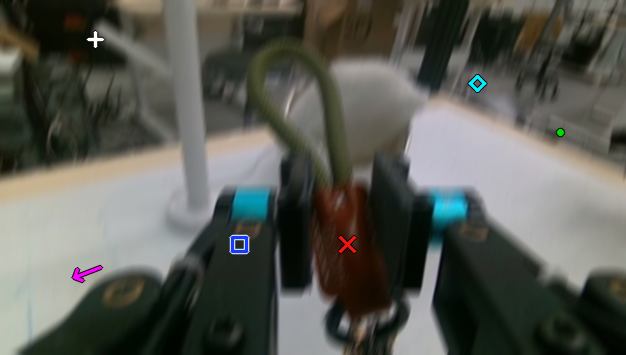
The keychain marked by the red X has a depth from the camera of 0.09 metres.
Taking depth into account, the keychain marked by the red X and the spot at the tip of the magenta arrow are 0.24 metres apart.
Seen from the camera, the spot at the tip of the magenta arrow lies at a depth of 0.24 metres.
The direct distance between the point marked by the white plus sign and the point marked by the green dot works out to 3.45 metres.
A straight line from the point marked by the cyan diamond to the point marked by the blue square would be 3.50 metres long.
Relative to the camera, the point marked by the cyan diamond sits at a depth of 3.04 metres.
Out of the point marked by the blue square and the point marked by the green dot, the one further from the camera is the point marked by the green dot.
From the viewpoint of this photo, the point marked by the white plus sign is 2.17 metres away.
